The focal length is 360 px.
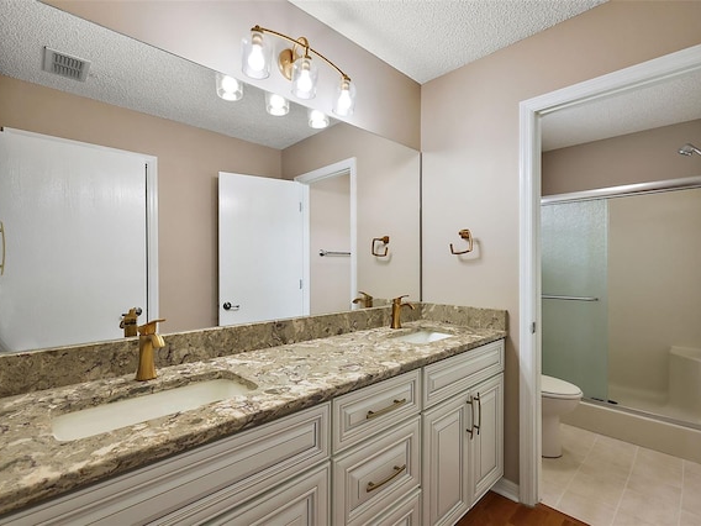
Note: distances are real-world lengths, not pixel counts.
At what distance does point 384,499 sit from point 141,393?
0.86 metres

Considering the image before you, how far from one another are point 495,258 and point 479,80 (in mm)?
1024

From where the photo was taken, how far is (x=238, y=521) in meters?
0.84

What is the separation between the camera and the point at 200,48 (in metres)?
1.35

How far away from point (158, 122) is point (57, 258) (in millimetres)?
551

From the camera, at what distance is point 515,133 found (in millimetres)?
1887

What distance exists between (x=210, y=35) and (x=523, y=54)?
1550mm

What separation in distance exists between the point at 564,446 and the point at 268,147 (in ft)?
8.76

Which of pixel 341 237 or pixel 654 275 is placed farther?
pixel 654 275

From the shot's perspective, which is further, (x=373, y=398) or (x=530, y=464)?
(x=530, y=464)

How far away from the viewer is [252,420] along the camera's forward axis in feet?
2.78

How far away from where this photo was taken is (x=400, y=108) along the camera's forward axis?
2200mm

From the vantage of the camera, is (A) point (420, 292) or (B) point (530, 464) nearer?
(B) point (530, 464)

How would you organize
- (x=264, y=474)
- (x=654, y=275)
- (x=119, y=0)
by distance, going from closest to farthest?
(x=264, y=474) → (x=119, y=0) → (x=654, y=275)

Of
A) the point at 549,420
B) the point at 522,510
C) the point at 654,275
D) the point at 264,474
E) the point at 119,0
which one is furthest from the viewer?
the point at 654,275

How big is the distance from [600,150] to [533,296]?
2.01m

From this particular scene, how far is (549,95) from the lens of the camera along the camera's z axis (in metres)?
1.77

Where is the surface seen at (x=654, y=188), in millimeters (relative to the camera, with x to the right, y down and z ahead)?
(2325, -570, 2694)

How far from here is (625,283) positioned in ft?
9.74

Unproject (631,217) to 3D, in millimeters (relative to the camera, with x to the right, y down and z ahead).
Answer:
(2314, -371, 2909)

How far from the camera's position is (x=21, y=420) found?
84 centimetres

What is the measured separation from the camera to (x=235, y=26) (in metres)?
1.44

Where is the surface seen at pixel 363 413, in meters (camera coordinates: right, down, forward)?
(0.04, 0.48, 1.16)
